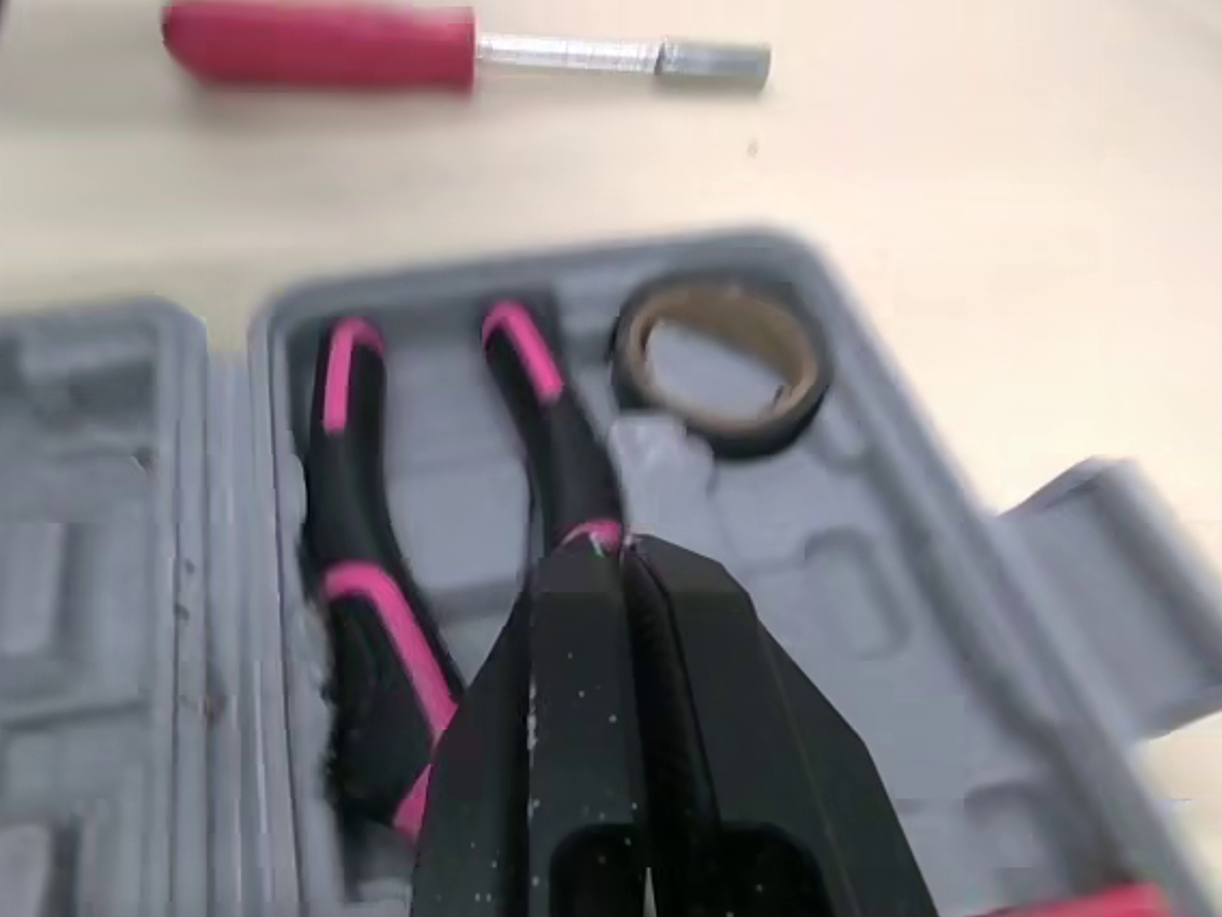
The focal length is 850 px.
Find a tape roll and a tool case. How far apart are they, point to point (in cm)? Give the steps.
Tape roll: at (749, 315), depth ≈ 17.7 cm
Tool case: at (104, 827), depth ≈ 11.7 cm
Gap in the image plane ≈ 13.4 cm
Depth gap = 17.7 − 11.7 = 6.0 cm
Total distance = √(gap in the image plane² + depth gap²) = √(13.4² + 6.0²) = 14.7 cm
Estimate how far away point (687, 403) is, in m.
0.163
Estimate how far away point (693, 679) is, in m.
0.067
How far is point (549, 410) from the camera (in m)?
0.153
